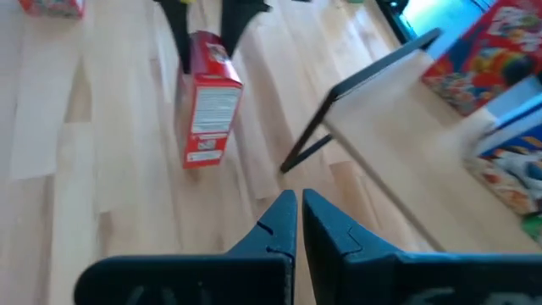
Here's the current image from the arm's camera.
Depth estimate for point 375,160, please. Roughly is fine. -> Approx. 26 cm
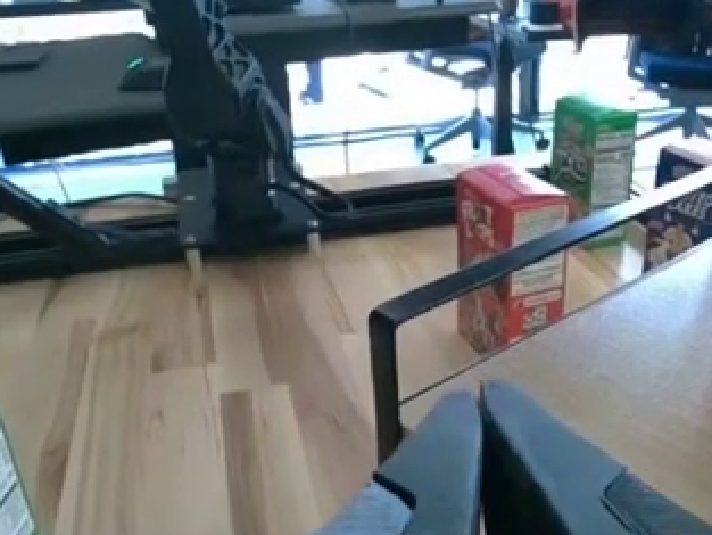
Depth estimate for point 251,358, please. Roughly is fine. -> Approx. 53 cm
